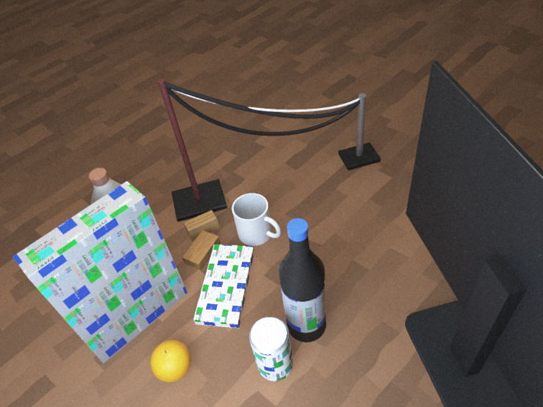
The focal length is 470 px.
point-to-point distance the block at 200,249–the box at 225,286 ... 11.4 cm.
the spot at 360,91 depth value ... 139.0 cm.
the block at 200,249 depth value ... 102.2 cm.
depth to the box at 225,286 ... 95.5 cm.
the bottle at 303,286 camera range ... 74.0 cm.
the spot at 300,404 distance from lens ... 80.7 cm.
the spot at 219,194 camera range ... 114.3 cm.
